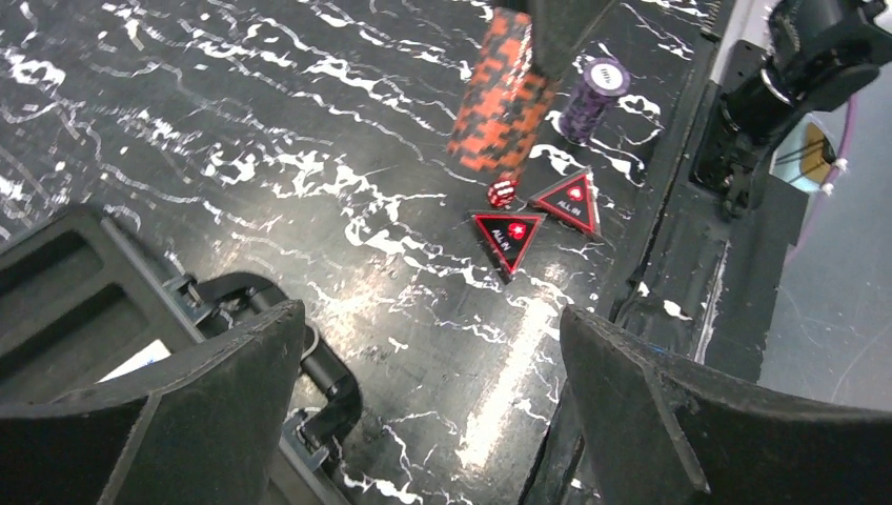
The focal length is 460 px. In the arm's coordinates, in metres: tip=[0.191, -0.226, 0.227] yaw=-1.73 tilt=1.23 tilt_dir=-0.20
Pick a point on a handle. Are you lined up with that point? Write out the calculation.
Handle: pixel (316, 369)
Spot straight below the gripper: (401, 374)
Gap right in the picture ≈ -0.061 m
Gap up in the picture ≈ 0.000 m
Picture right, in the arm's axes = (cos(yaw), sin(yaw)) = (cos(-1.73), sin(-1.73)) = (-0.159, -0.987)
Picture up, in the arm's axes = (-sin(yaw), cos(yaw)) = (0.987, -0.159)
Move = gap right * picture right + gap up * picture up = -0.061 * (-0.159, -0.987) + 0.000 * (0.987, -0.159) = (0.010, 0.060) m
Target = tip + move = (0.191, -0.226) + (0.010, 0.060) = (0.201, -0.166) m
Distance to move = sqrt(0.010^2 + 0.060^2) = 0.061 m
Lined up (within 0.02 m)? 0.061 >= 0.02, so no
